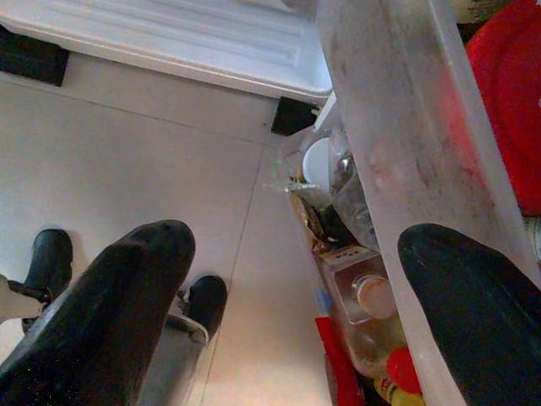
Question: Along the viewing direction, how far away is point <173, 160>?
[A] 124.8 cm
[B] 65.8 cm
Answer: [B] 65.8 cm

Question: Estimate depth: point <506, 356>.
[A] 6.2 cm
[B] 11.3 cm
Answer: [A] 6.2 cm

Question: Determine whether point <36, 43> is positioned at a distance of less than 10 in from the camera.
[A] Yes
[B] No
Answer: [B] No

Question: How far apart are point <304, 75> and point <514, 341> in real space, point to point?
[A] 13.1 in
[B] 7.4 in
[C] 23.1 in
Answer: [C] 23.1 in

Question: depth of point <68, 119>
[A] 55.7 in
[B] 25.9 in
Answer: [B] 25.9 in

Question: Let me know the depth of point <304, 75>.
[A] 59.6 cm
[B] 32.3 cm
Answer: [A] 59.6 cm

